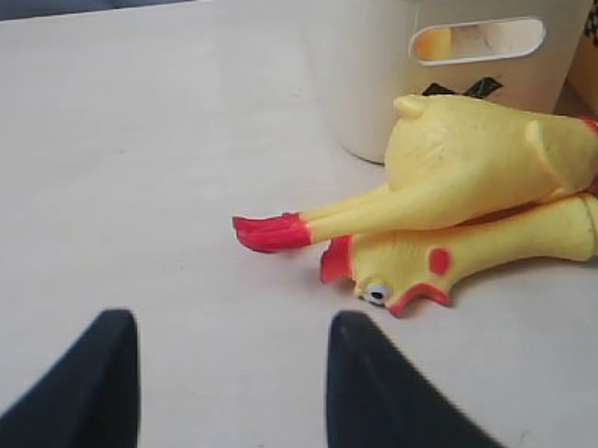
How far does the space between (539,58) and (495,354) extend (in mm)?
183

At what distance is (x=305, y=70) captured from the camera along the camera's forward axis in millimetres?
623

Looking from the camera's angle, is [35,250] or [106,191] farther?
[106,191]

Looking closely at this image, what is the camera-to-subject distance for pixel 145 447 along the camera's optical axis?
397 millimetres

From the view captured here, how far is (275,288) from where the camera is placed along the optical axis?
46.6 cm

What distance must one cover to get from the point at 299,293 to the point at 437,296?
0.263 ft

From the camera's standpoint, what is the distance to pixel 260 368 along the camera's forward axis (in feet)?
1.41

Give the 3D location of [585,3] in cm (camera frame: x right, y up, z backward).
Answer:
(16.9, 13.2, -45.9)

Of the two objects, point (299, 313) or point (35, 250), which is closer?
point (299, 313)

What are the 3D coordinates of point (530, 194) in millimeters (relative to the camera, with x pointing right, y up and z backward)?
(133, 18, -454)

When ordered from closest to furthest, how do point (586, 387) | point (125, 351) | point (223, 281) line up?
point (125, 351) < point (586, 387) < point (223, 281)

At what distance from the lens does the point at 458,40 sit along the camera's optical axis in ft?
2.13

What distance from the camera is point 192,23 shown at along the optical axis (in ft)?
2.22

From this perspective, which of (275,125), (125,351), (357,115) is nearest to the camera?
(125,351)

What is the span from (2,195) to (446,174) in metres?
0.31

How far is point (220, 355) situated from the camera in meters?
0.43

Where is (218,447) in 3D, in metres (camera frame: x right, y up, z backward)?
(-0.042, -0.115, -0.398)

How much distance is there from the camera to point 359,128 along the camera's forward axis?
1.703 ft

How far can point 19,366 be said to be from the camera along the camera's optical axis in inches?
16.81

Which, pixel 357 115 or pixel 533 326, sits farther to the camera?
pixel 357 115

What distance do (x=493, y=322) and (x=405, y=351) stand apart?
2.20 inches

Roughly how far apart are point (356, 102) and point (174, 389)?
220mm

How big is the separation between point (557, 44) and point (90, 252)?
0.32 metres
